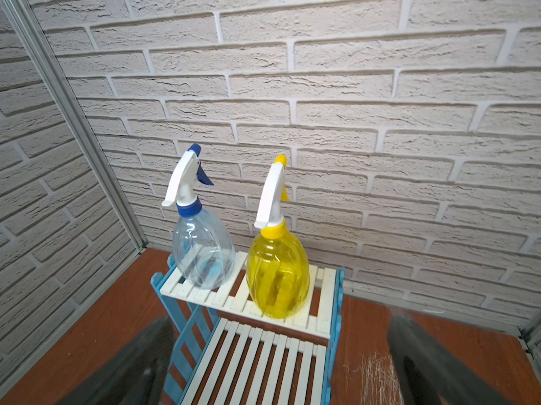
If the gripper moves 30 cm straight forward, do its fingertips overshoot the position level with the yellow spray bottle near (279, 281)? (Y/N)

Y

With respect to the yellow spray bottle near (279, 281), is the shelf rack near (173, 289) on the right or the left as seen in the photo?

left

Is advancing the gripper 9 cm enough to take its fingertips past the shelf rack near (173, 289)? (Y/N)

N

